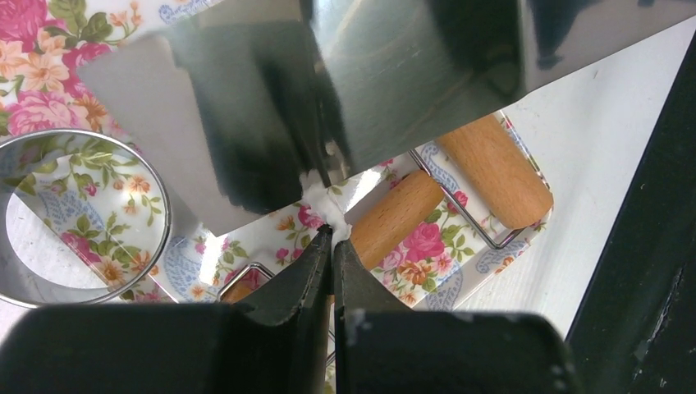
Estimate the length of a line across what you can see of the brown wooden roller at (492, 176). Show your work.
Physical size ≈ 2.9 cm
Endpoints: (476, 189), (522, 153)
Apparent size = √((522 − 476)² + (189 − 153)²) = 58 px
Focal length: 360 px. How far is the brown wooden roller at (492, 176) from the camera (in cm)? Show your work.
Distance from the camera = focal length × physical size ÷ apparent size = 360 × 2.9 ÷ 58 = 18.0 cm
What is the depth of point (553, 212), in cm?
22.6
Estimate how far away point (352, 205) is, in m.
0.198
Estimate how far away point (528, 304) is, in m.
0.231
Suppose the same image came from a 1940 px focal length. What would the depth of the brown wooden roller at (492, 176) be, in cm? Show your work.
Distance from the camera = focal length × physical size ÷ apparent size = 1940 × 2.9 ÷ 58 = 97.0 cm
